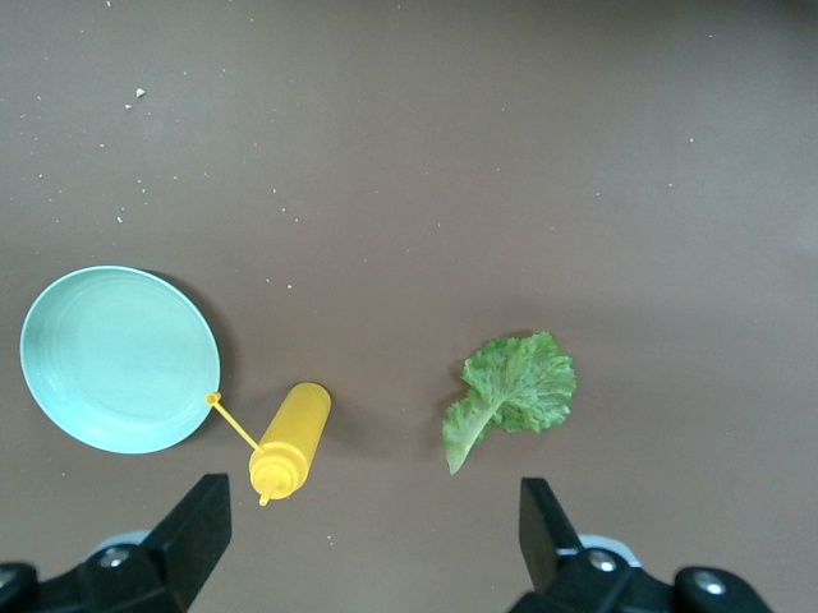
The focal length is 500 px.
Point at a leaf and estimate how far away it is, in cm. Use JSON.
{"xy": [511, 390], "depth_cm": 51.0}
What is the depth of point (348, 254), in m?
0.50
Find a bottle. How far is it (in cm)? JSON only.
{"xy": [290, 441], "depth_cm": 39.8}
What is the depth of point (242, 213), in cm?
48.7
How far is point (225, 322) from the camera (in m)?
0.51
